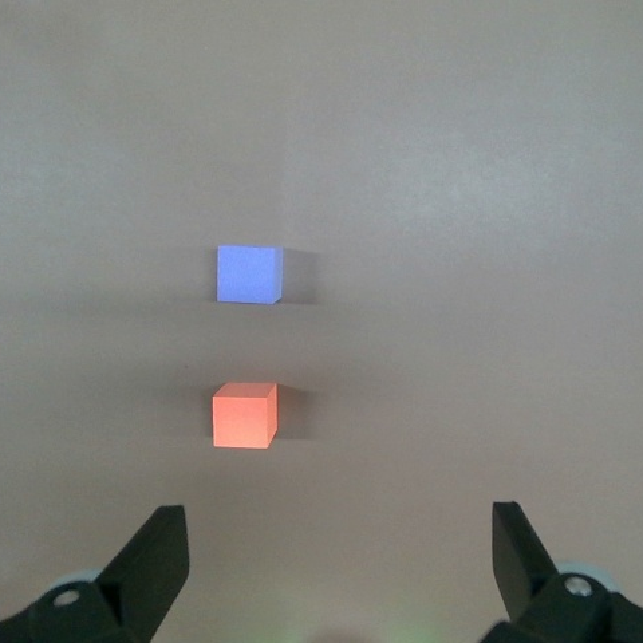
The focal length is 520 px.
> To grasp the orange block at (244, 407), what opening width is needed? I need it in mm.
70 millimetres
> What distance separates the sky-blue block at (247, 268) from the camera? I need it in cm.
55.6 centimetres
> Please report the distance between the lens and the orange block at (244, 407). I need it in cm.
58.0 centimetres
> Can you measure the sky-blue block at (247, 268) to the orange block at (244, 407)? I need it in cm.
15.6 centimetres
